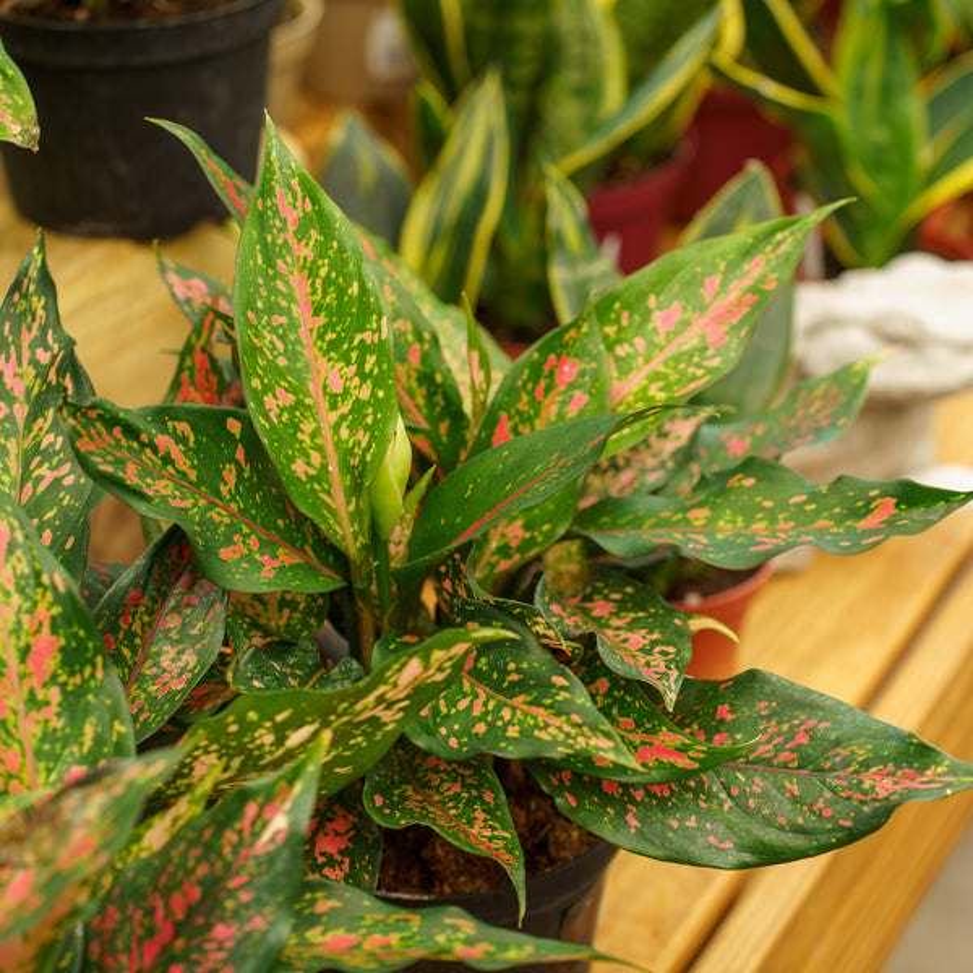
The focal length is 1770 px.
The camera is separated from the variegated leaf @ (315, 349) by 80.3 centimeters.
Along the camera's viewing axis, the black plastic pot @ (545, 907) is 88.8 centimeters out.
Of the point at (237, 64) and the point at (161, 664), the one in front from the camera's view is the point at (161, 664).
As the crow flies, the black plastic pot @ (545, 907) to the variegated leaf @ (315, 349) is 30.5 centimeters.
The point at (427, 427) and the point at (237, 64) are 42.5 centimeters apart.
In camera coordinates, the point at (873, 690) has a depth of 132.2 centimeters.
